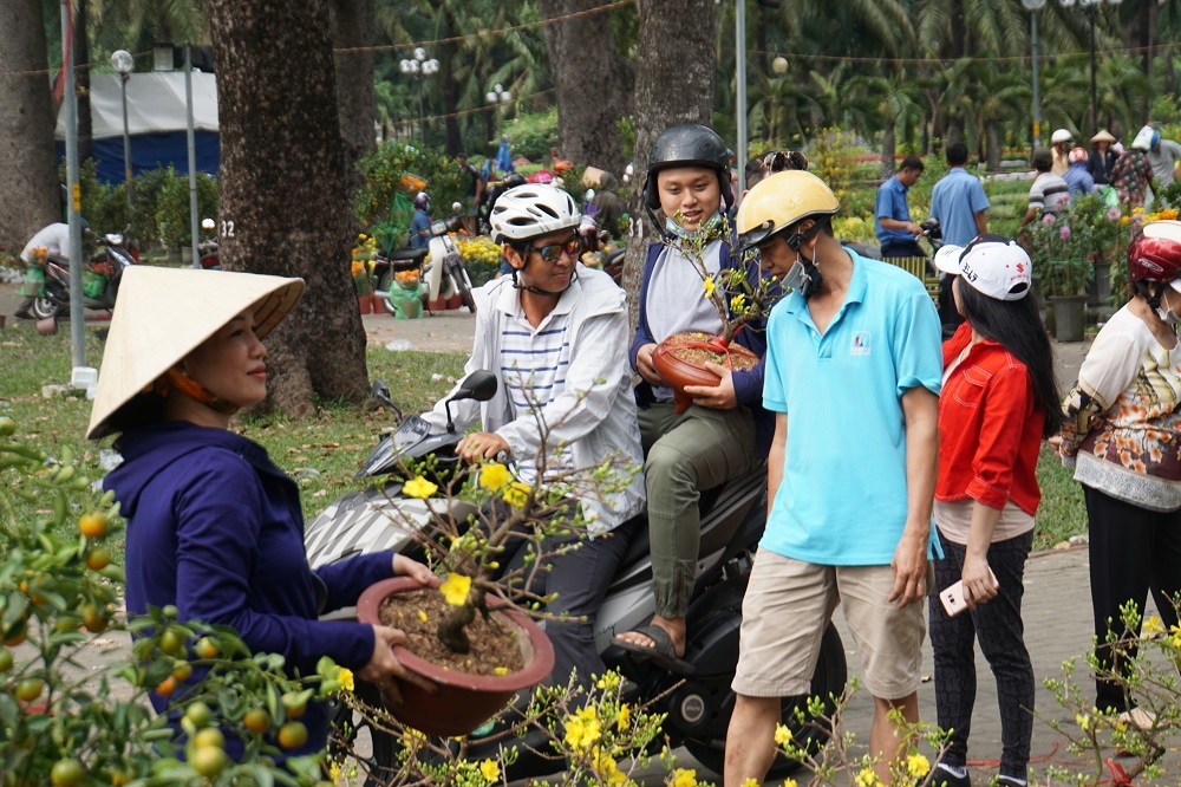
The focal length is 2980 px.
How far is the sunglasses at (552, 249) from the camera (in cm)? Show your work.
Edges: (529, 250), (582, 238)
Actual size parallel to the image plane ~ 14.1 cm
Size in pixels = sqrt((582 - 529)**2 + (250 - 238)**2) = 54 px
Depth = focal length * actual size / size in pixels = 2980 * 14.1 / 54 = 778.1 cm
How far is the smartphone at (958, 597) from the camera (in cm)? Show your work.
Edges: (942, 605), (994, 575)
Actual size parallel to the image plane ~ 17.1 cm
Size in pixels = sqrt((994 - 942)**2 + (605 - 575)**2) = 60 px
Depth = focal length * actual size / size in pixels = 2980 * 17.1 / 60 = 849.3 cm
